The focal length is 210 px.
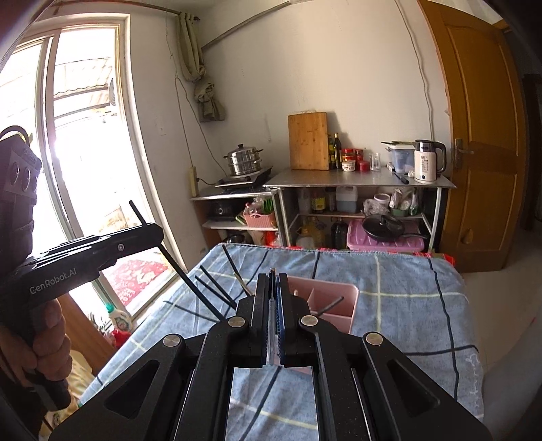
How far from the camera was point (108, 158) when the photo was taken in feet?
7.477

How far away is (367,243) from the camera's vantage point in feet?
4.065

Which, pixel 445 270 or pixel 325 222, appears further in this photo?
pixel 325 222

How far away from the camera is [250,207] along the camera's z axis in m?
1.501

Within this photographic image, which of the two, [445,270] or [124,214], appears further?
[124,214]

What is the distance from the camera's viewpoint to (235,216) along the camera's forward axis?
5.304ft

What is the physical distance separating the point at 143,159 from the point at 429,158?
1.788 metres

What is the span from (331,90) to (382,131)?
0.482m

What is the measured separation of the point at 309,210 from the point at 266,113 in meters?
0.872

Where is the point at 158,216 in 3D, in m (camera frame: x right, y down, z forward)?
(-0.833, -0.085, 1.411)

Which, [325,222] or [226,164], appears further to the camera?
[226,164]

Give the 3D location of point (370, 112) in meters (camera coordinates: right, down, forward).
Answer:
(0.736, -0.840, 1.220)

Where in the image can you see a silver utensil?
[272, 307]

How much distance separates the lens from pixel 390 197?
1388 millimetres

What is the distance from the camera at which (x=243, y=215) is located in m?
1.510

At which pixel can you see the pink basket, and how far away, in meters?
(332, 296), 0.306 meters

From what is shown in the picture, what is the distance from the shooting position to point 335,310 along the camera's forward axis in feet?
1.003

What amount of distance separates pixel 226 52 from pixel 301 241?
180.3 centimetres

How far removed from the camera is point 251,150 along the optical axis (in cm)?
144.8
